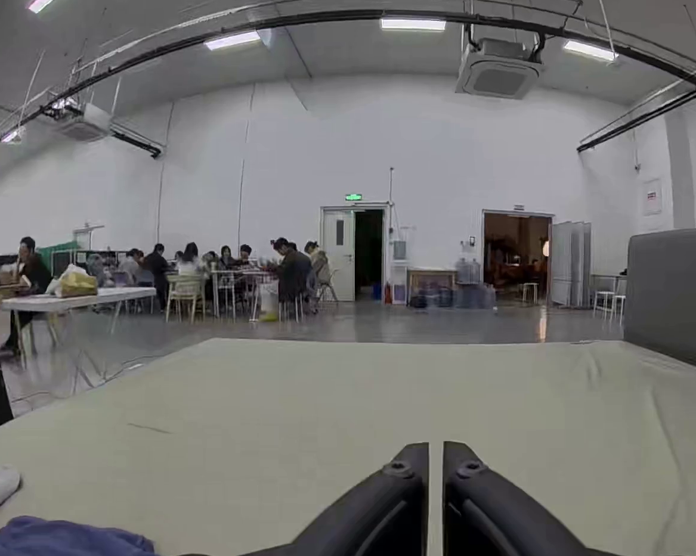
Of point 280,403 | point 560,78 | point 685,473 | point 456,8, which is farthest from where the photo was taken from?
point 560,78

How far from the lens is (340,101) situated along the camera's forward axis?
725.7 centimetres

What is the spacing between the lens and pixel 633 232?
20.080 ft

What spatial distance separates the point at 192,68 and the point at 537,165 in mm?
8271

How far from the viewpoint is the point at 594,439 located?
0.480 m

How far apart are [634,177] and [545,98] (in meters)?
3.026

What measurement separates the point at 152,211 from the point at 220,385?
888.4 centimetres

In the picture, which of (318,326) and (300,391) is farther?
(318,326)

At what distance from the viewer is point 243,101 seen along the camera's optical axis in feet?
25.072

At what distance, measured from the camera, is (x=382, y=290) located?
23.754ft

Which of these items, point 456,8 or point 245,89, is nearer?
point 456,8

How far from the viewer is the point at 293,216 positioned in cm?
748.2

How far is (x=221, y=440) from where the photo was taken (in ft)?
1.980

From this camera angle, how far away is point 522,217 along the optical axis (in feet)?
22.580

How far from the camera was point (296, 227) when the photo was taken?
747.3cm

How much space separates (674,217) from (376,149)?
6.829 metres

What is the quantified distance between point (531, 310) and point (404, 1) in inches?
240.98

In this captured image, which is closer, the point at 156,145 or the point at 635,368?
the point at 635,368

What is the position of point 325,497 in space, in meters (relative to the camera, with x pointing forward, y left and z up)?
(0.433, 0.048, -0.318)

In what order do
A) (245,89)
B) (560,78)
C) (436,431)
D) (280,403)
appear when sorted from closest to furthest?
(436,431), (280,403), (560,78), (245,89)

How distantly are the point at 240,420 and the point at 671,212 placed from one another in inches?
333.09

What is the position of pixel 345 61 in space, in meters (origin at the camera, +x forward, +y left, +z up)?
(6.642, 0.301, 4.786)

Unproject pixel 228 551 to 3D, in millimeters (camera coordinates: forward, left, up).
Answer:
(316, 170, -323)
